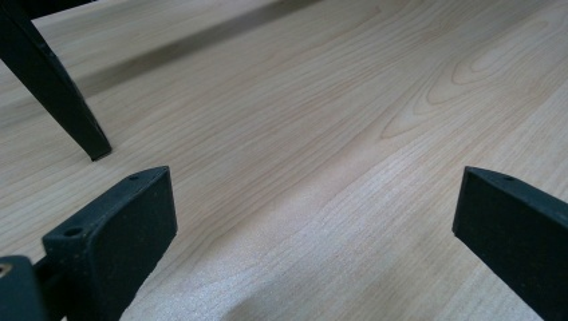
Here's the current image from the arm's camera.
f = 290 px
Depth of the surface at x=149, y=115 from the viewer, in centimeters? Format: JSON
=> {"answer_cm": 20.6}
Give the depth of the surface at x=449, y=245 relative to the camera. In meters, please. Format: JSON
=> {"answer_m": 0.121}
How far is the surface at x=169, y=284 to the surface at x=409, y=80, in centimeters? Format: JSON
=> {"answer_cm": 19.1}
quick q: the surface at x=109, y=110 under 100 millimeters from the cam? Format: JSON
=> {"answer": false}
